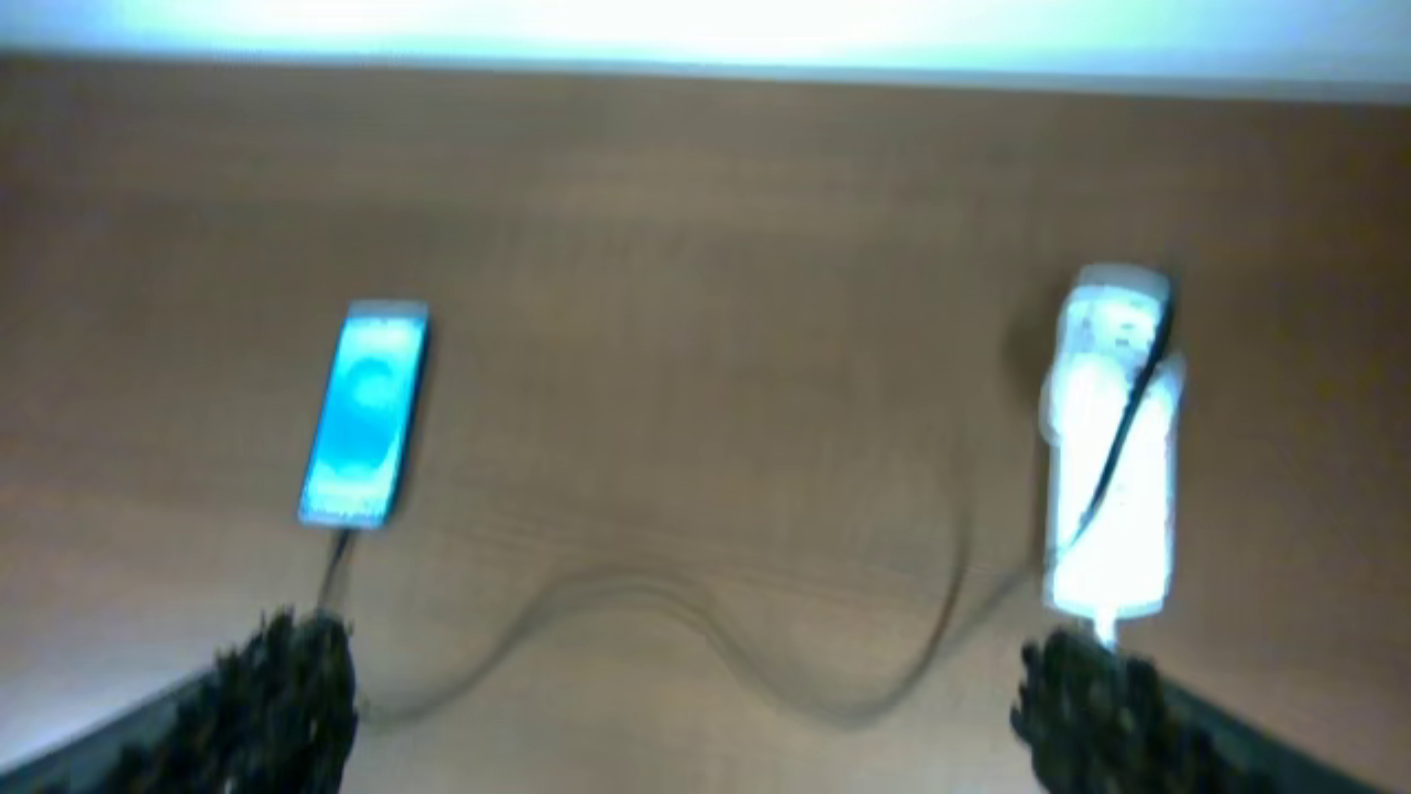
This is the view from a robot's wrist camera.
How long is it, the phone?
approx. 18.1 cm
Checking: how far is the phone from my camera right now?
approx. 55.7 cm
